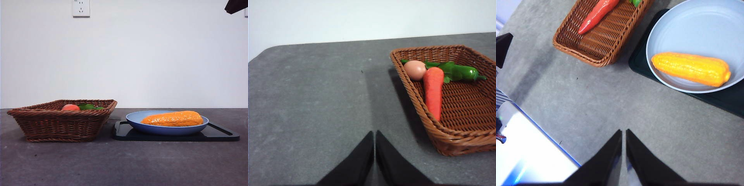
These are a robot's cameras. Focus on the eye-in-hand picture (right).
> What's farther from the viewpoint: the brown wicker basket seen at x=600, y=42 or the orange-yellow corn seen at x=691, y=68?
brown wicker basket
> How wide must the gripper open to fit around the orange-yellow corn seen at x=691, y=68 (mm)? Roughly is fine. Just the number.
44
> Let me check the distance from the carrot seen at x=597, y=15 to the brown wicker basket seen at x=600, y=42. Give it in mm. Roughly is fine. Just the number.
71
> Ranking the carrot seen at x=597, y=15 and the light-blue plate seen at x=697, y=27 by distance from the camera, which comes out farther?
carrot
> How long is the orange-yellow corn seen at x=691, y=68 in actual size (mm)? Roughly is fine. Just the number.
133
